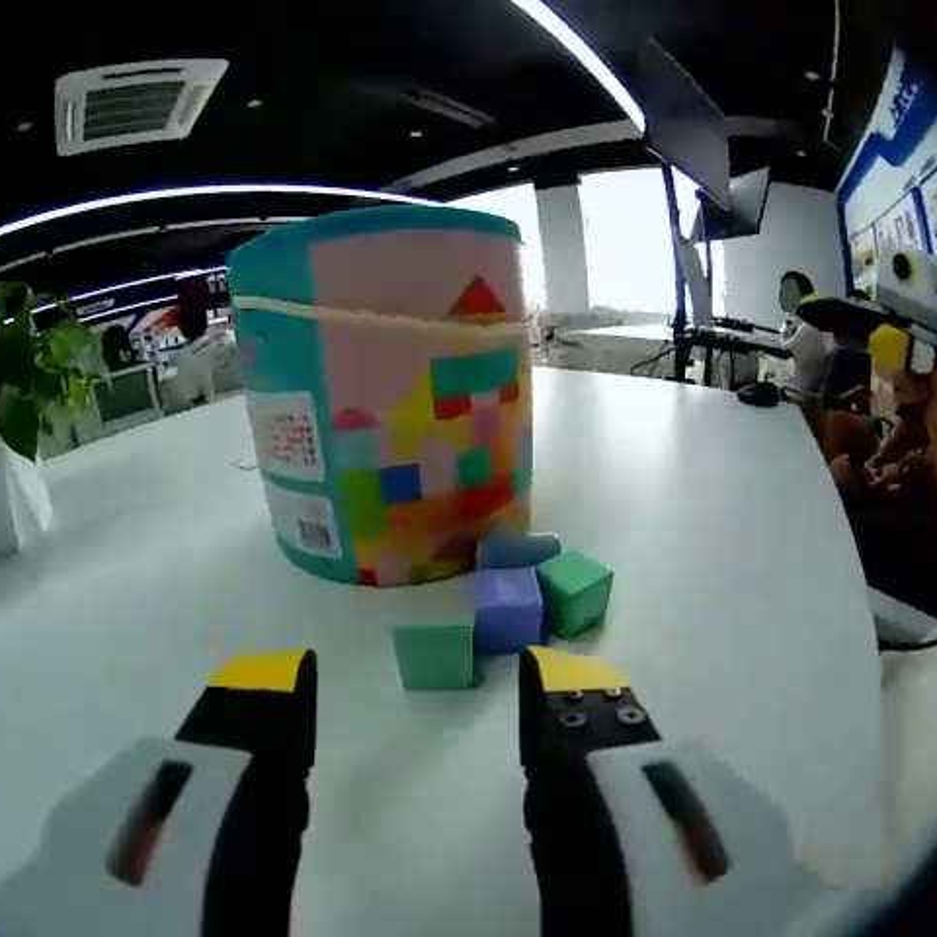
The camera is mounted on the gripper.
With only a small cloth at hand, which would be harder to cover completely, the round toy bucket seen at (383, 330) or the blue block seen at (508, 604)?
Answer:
the round toy bucket
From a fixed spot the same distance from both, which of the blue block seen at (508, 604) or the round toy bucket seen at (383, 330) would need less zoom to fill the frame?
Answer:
the round toy bucket
